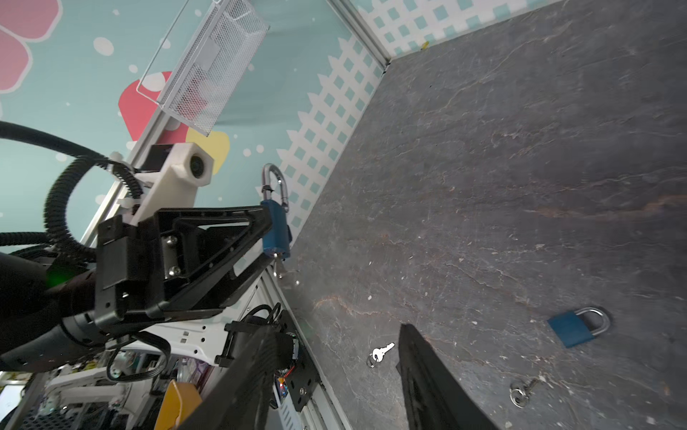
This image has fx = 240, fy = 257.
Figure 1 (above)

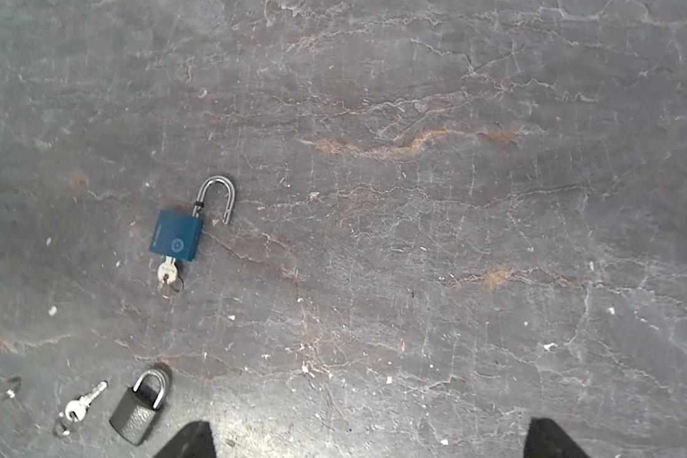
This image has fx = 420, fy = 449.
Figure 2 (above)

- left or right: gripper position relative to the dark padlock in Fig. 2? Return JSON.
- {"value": "right"}
